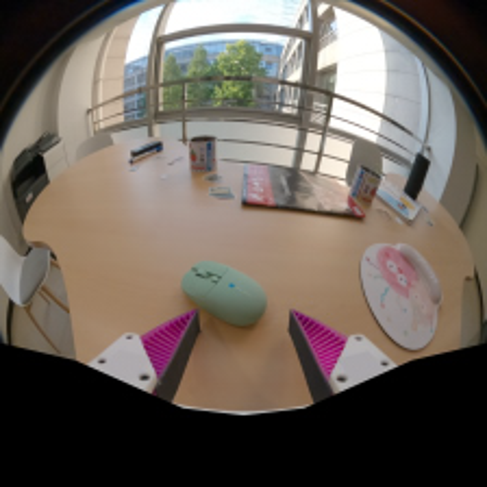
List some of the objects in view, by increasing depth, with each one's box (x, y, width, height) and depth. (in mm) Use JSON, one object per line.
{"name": "green computer mouse", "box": [183, 261, 84, 65], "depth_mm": 190}
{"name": "small card", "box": [209, 187, 26, 13], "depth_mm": 391}
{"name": "magazine", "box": [241, 163, 124, 54], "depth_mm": 411}
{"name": "printed paper cup", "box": [189, 137, 28, 35], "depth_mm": 436}
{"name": "black stapler", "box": [130, 141, 33, 22], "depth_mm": 588}
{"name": "white chair", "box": [346, 139, 37, 46], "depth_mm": 1104}

